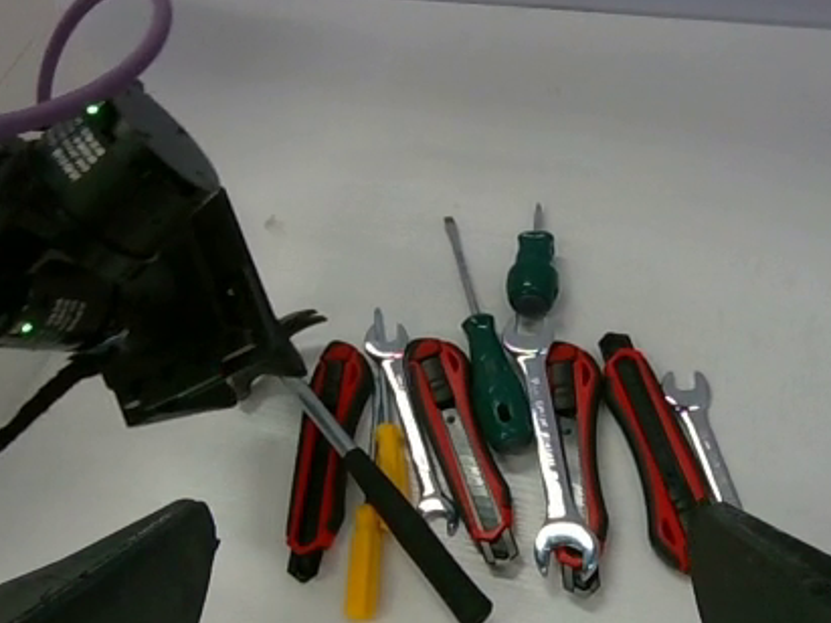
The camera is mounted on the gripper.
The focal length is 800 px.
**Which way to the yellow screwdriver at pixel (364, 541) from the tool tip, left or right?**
left

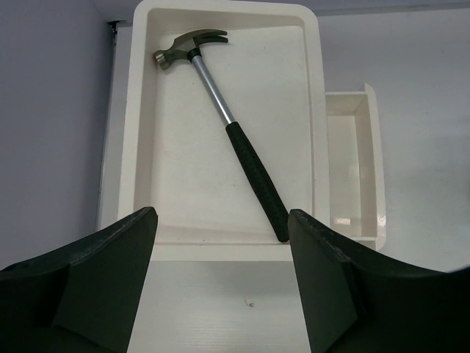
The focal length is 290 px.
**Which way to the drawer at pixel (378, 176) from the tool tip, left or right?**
right

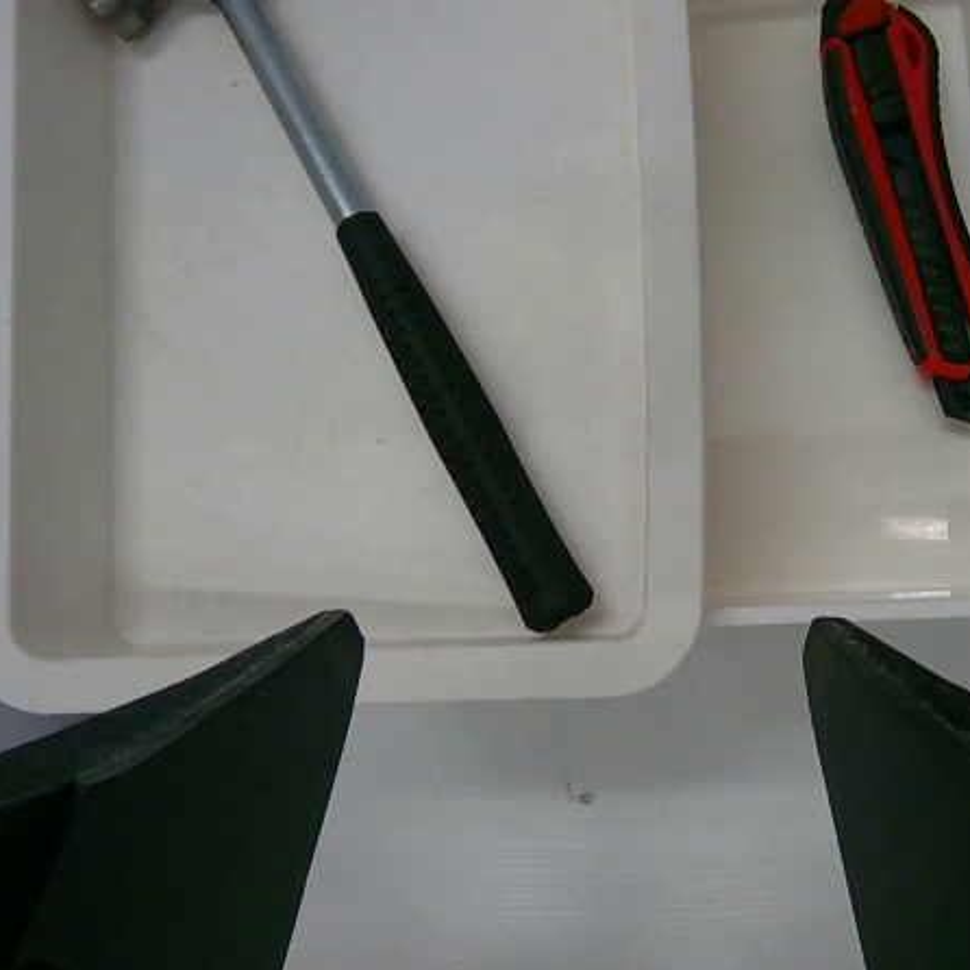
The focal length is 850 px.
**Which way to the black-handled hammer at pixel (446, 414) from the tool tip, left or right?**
left

